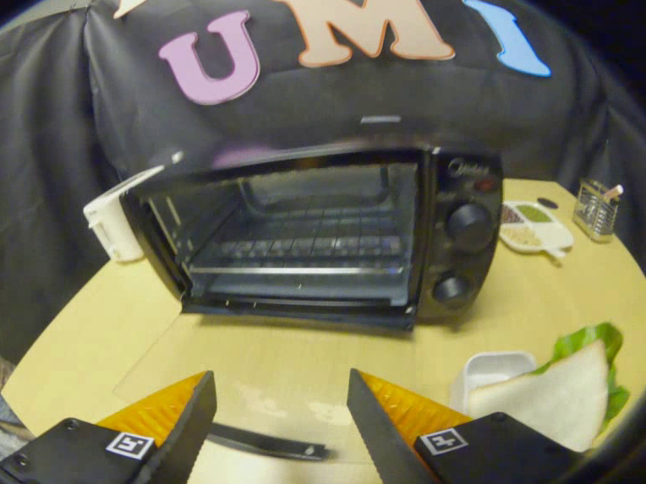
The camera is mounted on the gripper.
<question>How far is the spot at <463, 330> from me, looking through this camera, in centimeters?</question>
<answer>25.7 centimeters</answer>
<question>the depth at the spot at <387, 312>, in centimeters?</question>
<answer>26.6 centimeters</answer>
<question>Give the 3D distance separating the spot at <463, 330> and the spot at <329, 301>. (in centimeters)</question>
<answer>15.4 centimeters</answer>
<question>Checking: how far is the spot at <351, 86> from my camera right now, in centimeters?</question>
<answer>54.9 centimeters</answer>
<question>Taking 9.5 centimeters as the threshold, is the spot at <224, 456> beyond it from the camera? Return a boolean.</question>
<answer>true</answer>
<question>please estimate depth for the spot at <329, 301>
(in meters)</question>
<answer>0.284 meters</answer>
